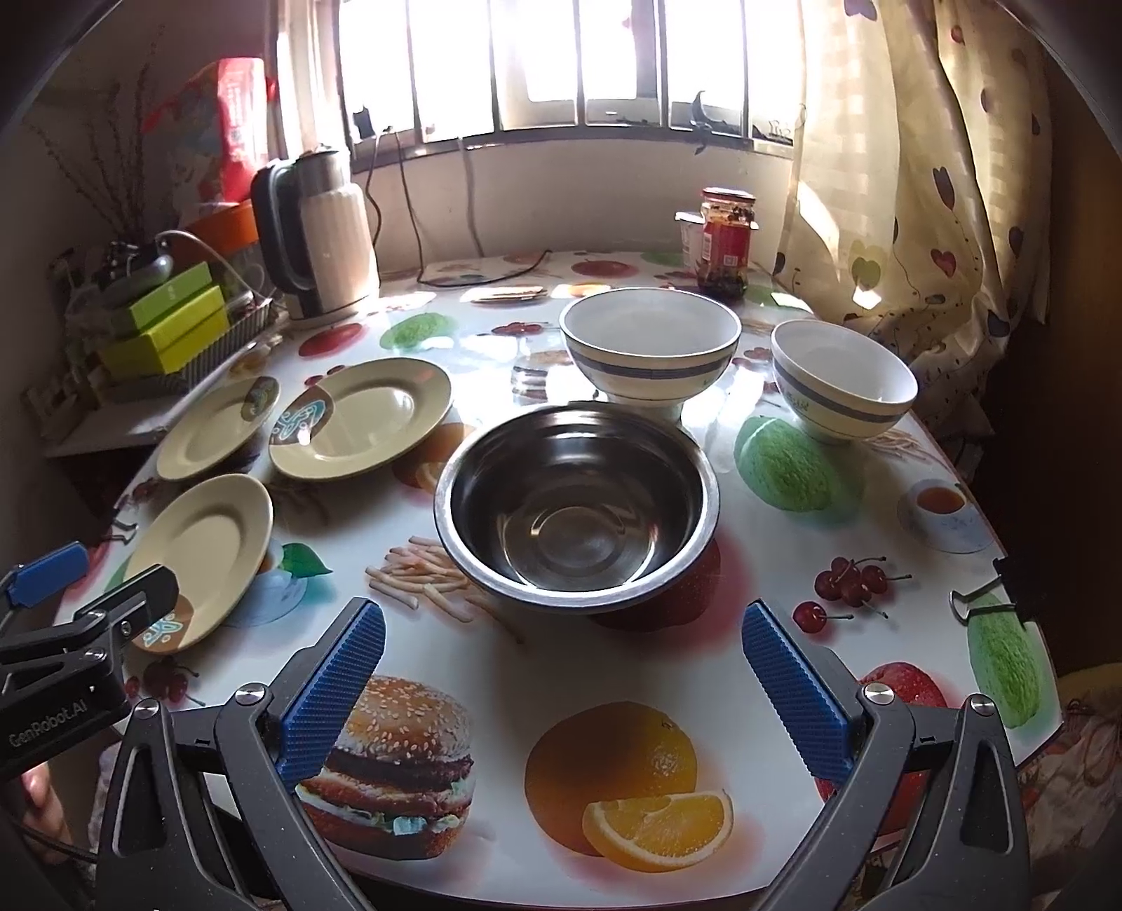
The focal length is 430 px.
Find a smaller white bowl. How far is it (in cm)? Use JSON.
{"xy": [862, 380], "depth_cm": 25.7}
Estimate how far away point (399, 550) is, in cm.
21.9
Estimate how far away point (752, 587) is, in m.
0.190
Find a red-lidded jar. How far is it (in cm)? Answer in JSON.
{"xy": [726, 210], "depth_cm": 39.7}
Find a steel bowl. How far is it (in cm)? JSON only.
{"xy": [582, 507], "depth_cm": 23.2}
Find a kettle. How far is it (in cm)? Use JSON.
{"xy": [313, 229], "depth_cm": 40.5}
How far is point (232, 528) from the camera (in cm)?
22.8
